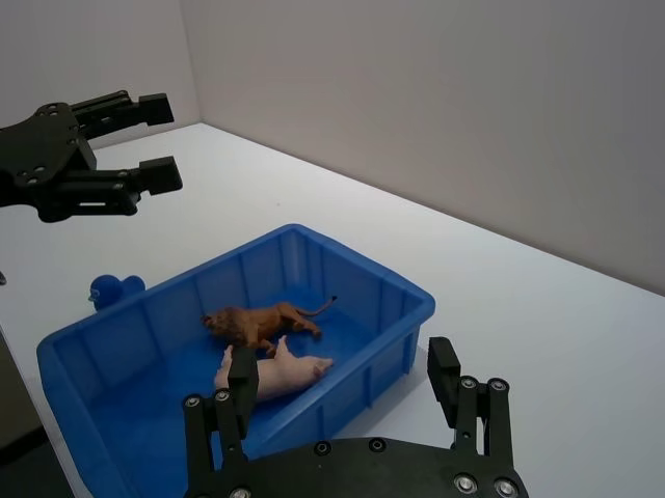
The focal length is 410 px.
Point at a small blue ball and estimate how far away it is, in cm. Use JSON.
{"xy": [110, 289], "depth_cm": 39.5}
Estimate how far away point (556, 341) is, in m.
0.369
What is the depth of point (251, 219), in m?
0.571
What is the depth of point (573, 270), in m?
0.453
